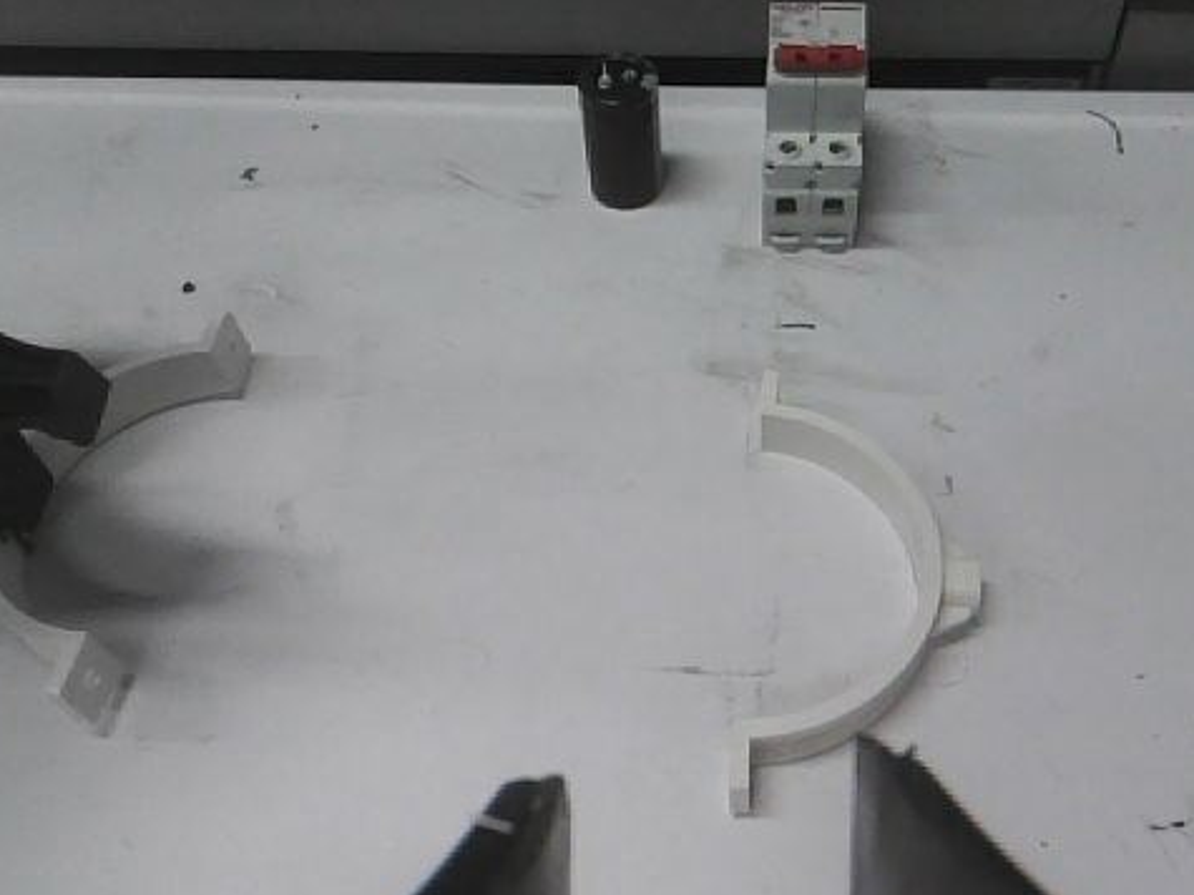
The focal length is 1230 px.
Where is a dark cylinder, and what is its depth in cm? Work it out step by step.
Location: (619, 81)
Edge pixels: (617, 56), (623, 206)
Size in the image = √((623 - 617)² + (206 - 56)²) = 150 px
Actual size ≈ 5.6 cm
Distance from the camera = focal length · actual size / size in the image = 1230 · 5.6 / 150 = 45.9 cm
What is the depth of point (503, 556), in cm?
40.8
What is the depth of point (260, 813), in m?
0.362
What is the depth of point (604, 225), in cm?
49.2
